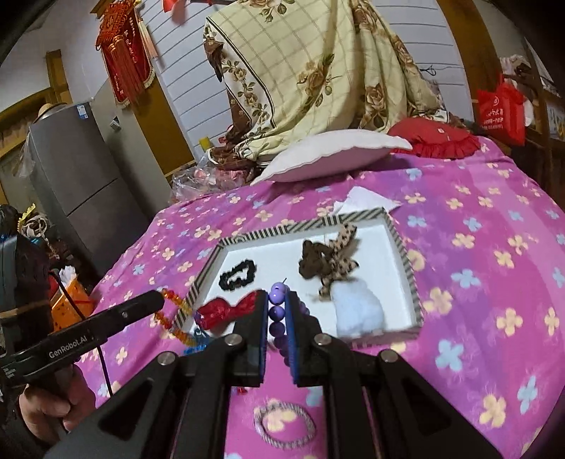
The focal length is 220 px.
From the lens, the spot at pixel column 277, row 291 is about 12.6 cm away.
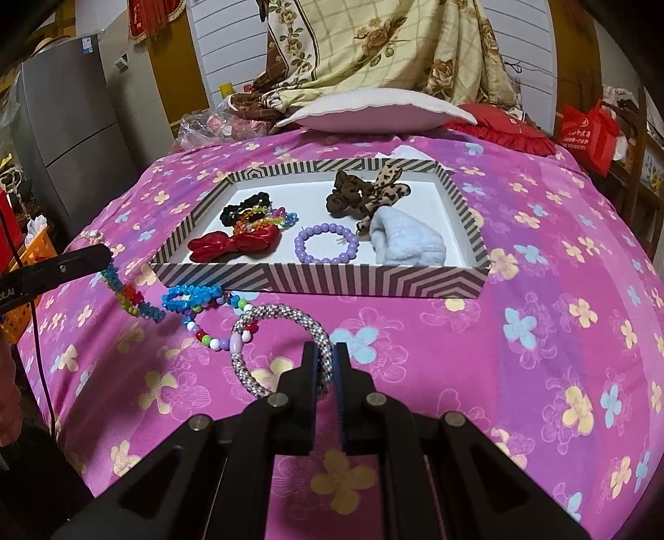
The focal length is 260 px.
From the lens, the spot at pixel column 391, row 275 is about 18.2 cm away.
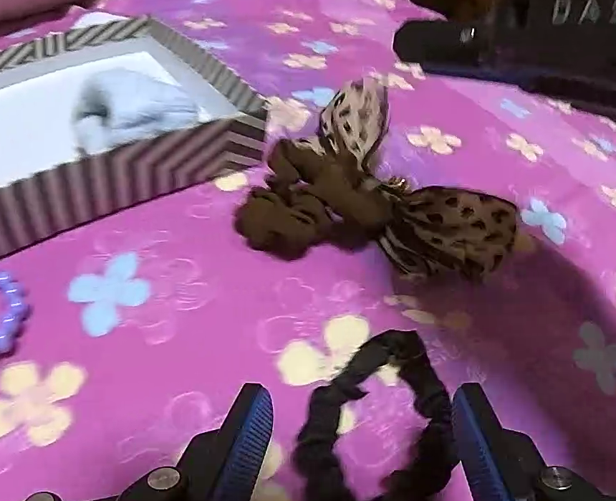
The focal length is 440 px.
From the lens, the spot at pixel column 440, row 328 is about 18.0 cm away.
